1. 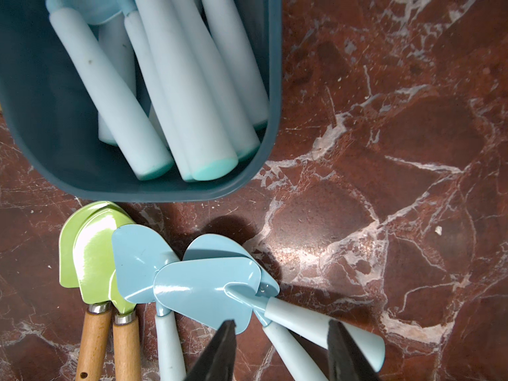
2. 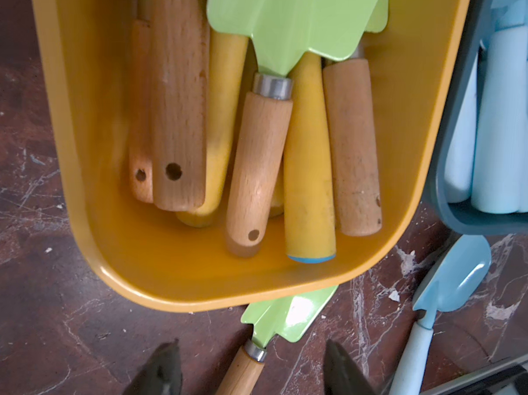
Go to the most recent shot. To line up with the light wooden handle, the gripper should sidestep right.
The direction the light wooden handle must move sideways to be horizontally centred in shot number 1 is right.
